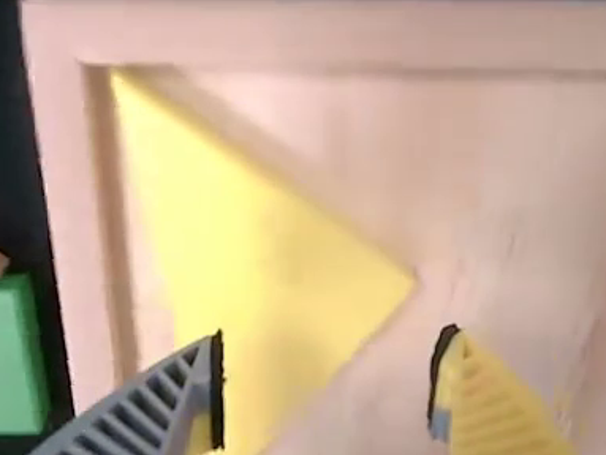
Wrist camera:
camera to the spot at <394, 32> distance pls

Around 123mm.

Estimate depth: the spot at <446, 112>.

131mm, roughly.

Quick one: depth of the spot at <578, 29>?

125mm from the camera.

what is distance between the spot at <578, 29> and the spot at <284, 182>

About 56mm apart.

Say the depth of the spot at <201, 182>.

Maybe 137mm.

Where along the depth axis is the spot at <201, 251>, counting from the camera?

That's 143mm.

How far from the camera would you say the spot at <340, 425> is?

Around 162mm.

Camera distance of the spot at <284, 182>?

Estimated at 137mm.

